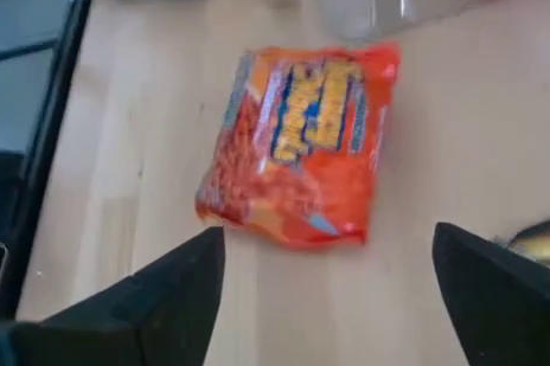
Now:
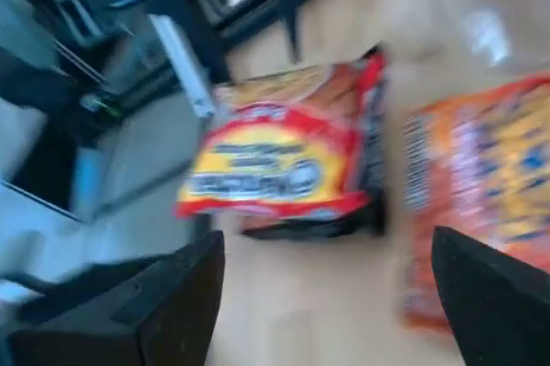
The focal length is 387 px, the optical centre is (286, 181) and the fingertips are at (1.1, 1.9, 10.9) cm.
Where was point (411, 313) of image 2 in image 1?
[204, 203]
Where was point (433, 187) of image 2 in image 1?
[242, 116]
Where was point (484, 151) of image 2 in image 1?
[282, 96]
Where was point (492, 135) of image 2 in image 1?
[291, 86]
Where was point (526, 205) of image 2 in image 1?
[295, 142]
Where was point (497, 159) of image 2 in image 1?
[288, 105]
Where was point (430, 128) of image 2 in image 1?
[255, 68]
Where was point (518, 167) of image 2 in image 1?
[299, 114]
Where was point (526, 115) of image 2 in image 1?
[318, 77]
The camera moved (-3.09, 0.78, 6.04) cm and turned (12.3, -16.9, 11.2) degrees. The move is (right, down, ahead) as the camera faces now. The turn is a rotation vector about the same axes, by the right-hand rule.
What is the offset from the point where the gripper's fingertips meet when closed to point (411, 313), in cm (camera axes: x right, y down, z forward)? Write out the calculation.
In image 1: (204, 203)
Lens distortion: small
Corrected for the turn = (204, 203) rotated by (-12.3, 16.9, -11.2) degrees = (333, 292)
Parallax in x = 333 − 411 = -78 px
Pixels from centre = 333 − 286 = 47 px
Depth = (focal length × move right − pixels from centre × move ahead) ÷ parallax = (387 × (-3.09) − 47 × 6.04) ÷ (-78) = (-1195.83 − 283.88) ÷ (-78) = -1479.71 ÷ (-78) = 19.0 cm
Right of the camera = (x − centre x) × depth ÷ focal length = (411 − 286) × 19.0 ÷ 387 = 6.1 cm
Down from the camera = (y − centre y) × depth ÷ focal length = (313 − 181) × 19.0 ÷ 387 = 6.5 cm
Offset = (right, down, depth) − fingertips = (6.1, 6.5, 19.0) − (1.1, 1.9, 10.9) = (5.0, 4.6, 8.1) cm
Would the fingertips close on that exact spot? no
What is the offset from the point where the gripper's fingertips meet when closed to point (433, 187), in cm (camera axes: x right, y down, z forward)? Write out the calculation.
In image 1: (242, 116)
Lens distortion: small
Corrected for the turn = (242, 116) rotated by (-12.3, 16.9, -11.2) degrees = (353, 198)
Parallax in x = 353 − 433 = -80 px
Pixels from centre = 353 − 286 = 67 px
Depth = (focal length × move right − pixels from centre × move ahead) ÷ parallax = (387 × (-3.09) − 67 × 6.04) ÷ (-80) = (-1195.83 − 404.68) ÷ (-80) = -1600.51 ÷ (-80) = 20.0 cm
Right of the camera = (x − centre x) × depth ÷ focal length = (433 − 286) × 20.0 ÷ 387 = 7.6 cm
Down from the camera = (y − centre y) × depth ÷ focal length = (187 − 181) × 20.0 ÷ 387 = 0.3 cm
Offset = (right, down, depth) − fingertips = (7.6, 0.3, 20.0) − (1.1, 1.9, 10.9) = (6.5, -1.6, 9.1) cm
Would the fingertips close on that exact spot? no
